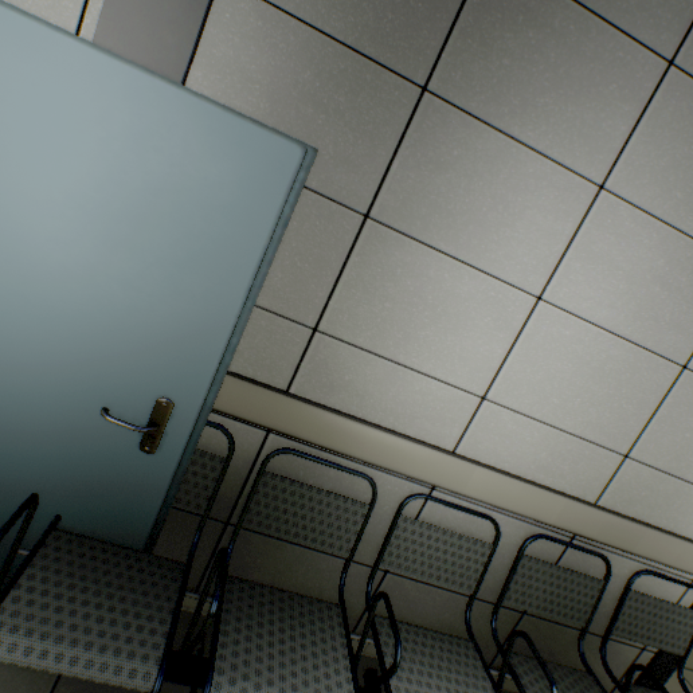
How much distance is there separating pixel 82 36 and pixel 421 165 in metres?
1.22

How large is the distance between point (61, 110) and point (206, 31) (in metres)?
0.54

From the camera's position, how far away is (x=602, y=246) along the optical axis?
181 cm

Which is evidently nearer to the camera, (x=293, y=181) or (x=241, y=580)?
(x=293, y=181)

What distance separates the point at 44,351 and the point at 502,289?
1742 mm

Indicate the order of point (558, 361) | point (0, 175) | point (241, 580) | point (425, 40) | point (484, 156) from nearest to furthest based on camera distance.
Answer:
point (0, 175) → point (425, 40) → point (484, 156) → point (241, 580) → point (558, 361)

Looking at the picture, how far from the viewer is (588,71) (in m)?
1.59

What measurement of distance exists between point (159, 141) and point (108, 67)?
248 mm

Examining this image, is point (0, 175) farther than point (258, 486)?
No

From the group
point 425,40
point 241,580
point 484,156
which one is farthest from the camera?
point 241,580

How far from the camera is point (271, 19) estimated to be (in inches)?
54.0

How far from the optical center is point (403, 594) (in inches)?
87.6

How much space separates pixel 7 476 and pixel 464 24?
231 cm

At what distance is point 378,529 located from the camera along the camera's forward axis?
6.83 feet

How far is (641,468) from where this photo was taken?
2201mm

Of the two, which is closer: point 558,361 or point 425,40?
point 425,40

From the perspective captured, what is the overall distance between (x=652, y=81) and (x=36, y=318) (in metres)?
2.39

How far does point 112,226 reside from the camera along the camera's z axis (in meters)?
1.33

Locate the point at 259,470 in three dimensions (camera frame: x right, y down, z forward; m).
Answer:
(-0.37, 0.51, 1.81)

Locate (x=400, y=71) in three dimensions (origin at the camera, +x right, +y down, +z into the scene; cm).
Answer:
(19, -98, 149)

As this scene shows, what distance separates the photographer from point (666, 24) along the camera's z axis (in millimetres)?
1579

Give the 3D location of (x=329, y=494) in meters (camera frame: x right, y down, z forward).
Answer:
(-0.08, 0.64, 1.90)

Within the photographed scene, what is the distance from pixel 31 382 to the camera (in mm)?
1451
